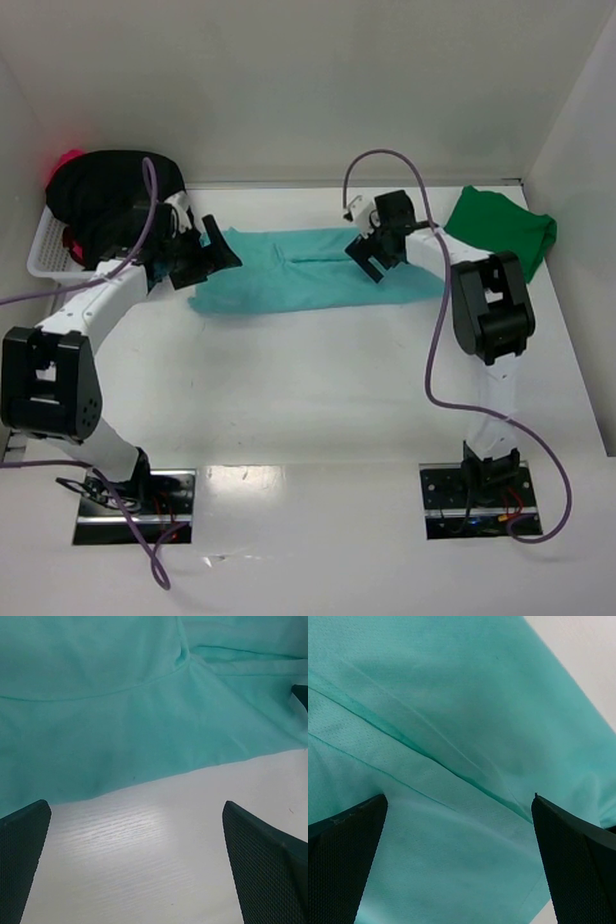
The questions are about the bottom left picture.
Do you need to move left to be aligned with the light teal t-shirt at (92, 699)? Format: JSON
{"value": true}
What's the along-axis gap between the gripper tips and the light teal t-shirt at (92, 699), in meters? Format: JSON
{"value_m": 0.12}
